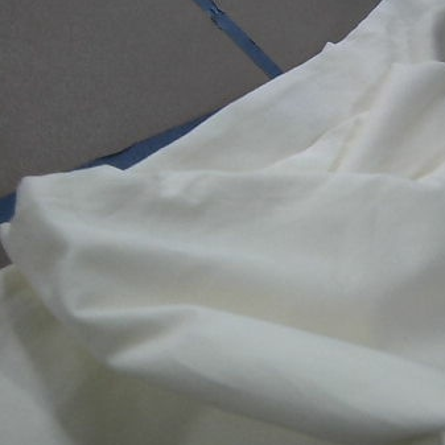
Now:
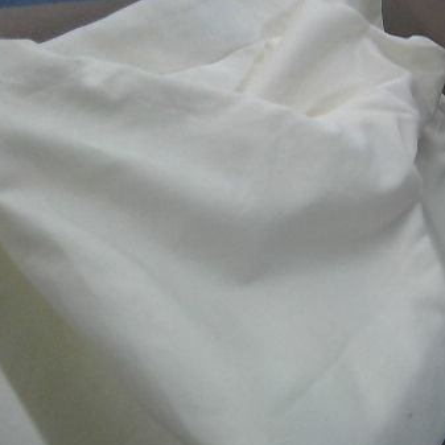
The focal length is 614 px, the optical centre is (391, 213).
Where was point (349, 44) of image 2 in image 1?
out of view
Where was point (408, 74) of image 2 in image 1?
out of view
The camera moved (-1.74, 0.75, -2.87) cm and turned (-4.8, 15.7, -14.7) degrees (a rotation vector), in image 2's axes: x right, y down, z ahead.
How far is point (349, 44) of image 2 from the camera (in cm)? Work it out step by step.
In image 1: out of view, so can't triangulate
Depth by eye ~ 34.7 cm
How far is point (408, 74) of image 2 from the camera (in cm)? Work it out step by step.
In image 1: out of view, so can't triangulate
Depth by eye ~ 35.4 cm
